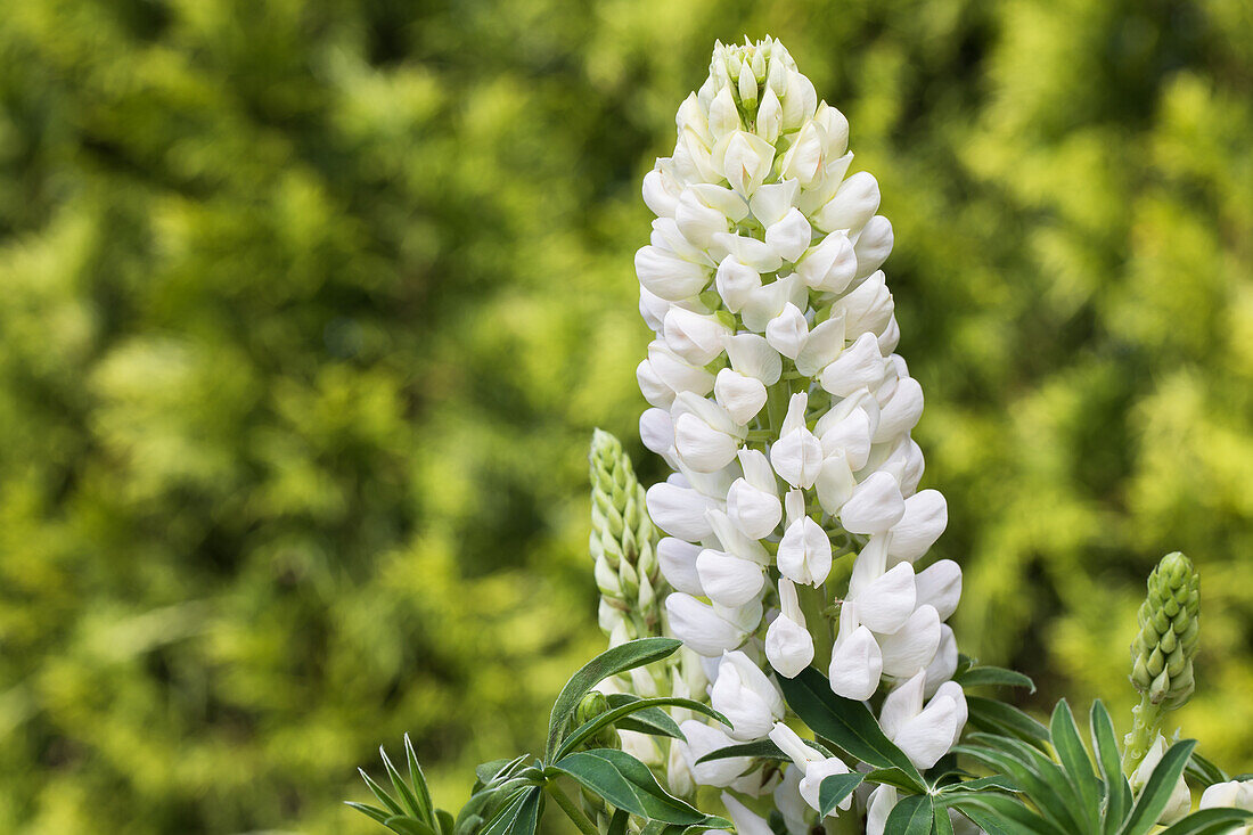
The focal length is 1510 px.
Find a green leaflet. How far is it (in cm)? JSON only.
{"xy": [630, 787], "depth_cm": 27.9}
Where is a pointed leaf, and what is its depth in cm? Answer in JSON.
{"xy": [628, 711], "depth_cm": 28.7}
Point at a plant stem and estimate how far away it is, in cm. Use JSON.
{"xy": [1140, 734], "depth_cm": 30.1}
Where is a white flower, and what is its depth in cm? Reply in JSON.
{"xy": [788, 636], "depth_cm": 28.4}
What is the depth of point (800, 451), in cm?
28.7
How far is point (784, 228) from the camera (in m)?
0.292
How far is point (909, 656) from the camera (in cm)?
29.3
